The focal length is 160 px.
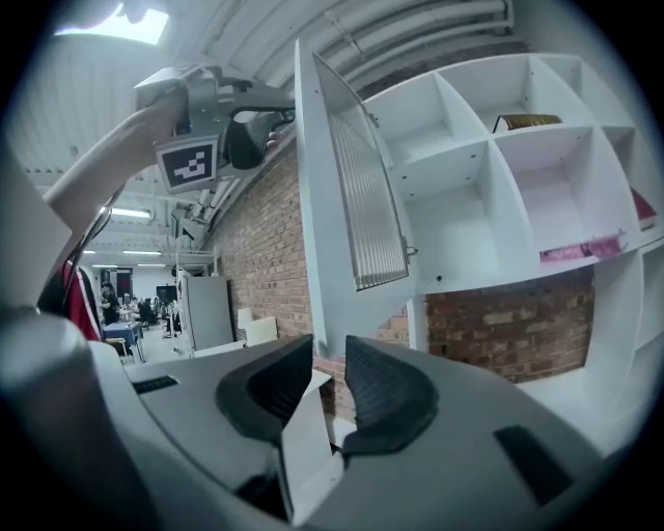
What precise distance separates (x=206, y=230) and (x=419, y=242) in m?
3.603

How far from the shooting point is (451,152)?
27.4 cm

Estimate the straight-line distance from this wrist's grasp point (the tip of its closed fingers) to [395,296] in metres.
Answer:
0.157

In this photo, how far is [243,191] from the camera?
5.668 feet

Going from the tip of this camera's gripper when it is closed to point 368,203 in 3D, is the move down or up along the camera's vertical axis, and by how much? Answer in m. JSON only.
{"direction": "up", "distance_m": 0.132}

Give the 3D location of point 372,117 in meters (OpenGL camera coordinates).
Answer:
(0.140, 0.468, -0.395)

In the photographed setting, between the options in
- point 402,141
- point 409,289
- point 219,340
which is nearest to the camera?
point 409,289

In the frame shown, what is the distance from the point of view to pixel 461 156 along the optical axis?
281 mm

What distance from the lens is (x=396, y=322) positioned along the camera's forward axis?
2.122 ft

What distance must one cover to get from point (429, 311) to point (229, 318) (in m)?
2.122

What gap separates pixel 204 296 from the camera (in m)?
1.569

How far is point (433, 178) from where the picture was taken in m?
0.393

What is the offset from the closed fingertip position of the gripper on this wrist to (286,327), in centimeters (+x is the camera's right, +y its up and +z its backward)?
(-32.0, -44.7, -101.4)

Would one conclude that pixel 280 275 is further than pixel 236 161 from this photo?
Yes

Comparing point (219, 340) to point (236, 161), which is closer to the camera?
point (236, 161)

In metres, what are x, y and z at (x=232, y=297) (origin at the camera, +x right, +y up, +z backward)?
(-1.265, -0.465, -1.836)

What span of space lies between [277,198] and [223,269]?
1.593m

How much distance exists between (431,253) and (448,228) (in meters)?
0.106

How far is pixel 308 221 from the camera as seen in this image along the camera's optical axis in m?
0.117

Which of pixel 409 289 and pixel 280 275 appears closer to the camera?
pixel 409 289

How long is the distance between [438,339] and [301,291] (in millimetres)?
810

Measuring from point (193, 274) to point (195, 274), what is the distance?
62 mm

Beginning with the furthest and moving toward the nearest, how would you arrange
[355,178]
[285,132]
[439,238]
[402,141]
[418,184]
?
[285,132] → [402,141] → [439,238] → [418,184] → [355,178]

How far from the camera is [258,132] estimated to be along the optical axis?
0.153 meters

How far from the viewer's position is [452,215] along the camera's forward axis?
0.446m

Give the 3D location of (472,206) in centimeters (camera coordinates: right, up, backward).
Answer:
(47.6, 18.2, -40.2)

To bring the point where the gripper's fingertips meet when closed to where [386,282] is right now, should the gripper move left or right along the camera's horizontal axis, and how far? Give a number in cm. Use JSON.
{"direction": "right", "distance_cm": 8.1}
